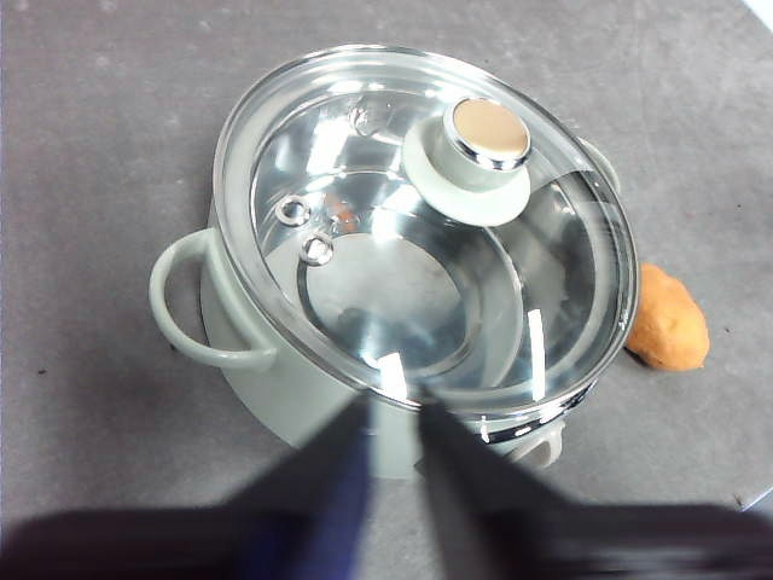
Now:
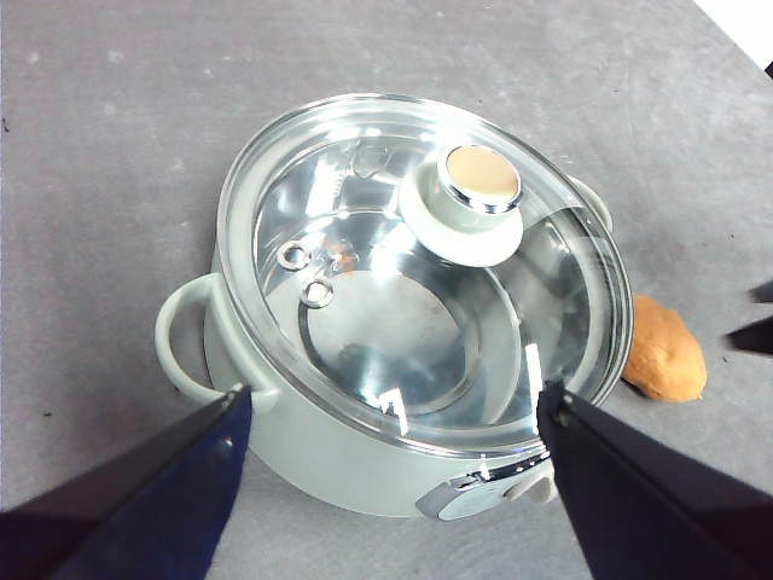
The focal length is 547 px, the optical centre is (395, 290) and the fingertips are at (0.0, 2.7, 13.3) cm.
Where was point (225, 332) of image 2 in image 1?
[221, 290]
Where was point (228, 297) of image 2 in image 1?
[225, 253]
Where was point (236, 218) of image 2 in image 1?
[232, 170]
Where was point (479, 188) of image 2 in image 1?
[487, 143]
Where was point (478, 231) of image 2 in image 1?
[485, 189]
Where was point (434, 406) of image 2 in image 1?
[435, 369]
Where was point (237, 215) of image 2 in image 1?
[234, 167]
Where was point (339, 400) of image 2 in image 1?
[340, 361]
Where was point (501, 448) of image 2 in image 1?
[503, 411]
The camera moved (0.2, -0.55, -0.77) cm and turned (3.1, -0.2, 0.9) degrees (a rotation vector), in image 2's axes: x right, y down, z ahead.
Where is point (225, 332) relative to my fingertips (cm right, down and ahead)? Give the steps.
Same point in image 1: (221, 290)
Lens distortion: small
Without the rotation = (221, 290) rotated by (-3.1, 0.2, -0.9) degrees = (223, 322)
Disparity in y = 322 - 332 = -10 px
Pixels from centre = 322 - 290 = 32 px
Depth = (focal length * move down - pixels from centre * move ahead) / disparity = (547 * (-0.55) - 32 * (-0.77)) / (-10) = (-300.85 - (-24.64)) / (-10) = -276.21 / (-10) = 27.6 cm
Right of the camera = (x - centre x) * depth / focal length = (225 - 395) * 27.6 / 547 = -8.6 cm
Down from the camera = (y - centre y) * depth / focal length = (332 - 290) * 27.6 / 547 = 2.1 cm
From the fingertips = (right, down, depth) - fingertips = (-8.6, 2.1, 27.6) - (0.0, 2.7, 13.3) = (-8.6, -0.6, 14.3) cm
Between the fingers? no
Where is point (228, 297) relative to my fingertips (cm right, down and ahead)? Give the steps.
Same point in image 1: (225, 253)
Lens distortion: small
Without the rotation = (225, 253) rotated by (-3.1, 0.2, -0.9) degrees = (227, 285)
Disparity in y = 285 - 297 = -12 px
Pixels from centre = 285 - 290 = -5 px
Depth = (focal length * move down - pixels from centre * move ahead) / disparity = (547 * (-0.55) - (-5) * (-0.77)) / (-12) = (-300.85 - 3.85) / (-12) = -304.7 / (-12) = 25.4 cm
Right of the camera = (x - centre x) * depth / focal length = (228 - 395) * 25.4 / 547 = -7.8 cm
Down from the camera = (y - centre y) * depth / focal length = (297 - 290) * 25.4 / 547 = 0.3 cm
From the fingertips = (right, down, depth) - fingertips = (-7.8, 0.3, 25.4) - (0.0, 2.7, 13.3) = (-7.8, -2.4, 12.1) cm
Between the fingers? no
